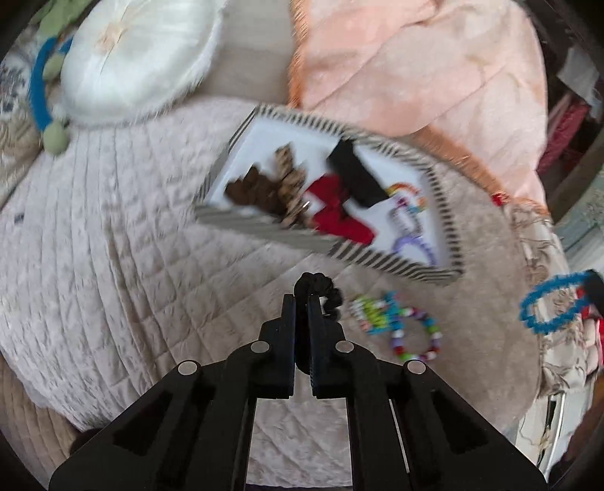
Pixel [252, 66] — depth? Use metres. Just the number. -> 0.383
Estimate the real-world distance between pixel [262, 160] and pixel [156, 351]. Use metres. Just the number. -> 0.264
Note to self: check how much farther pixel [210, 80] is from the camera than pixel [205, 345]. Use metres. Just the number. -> 0.228
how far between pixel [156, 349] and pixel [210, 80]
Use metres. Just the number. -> 0.532
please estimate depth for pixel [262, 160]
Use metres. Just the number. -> 0.304
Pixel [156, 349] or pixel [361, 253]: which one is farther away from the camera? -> pixel [361, 253]
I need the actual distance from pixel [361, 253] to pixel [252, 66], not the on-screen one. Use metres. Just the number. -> 0.453
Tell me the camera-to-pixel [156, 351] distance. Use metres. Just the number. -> 0.158
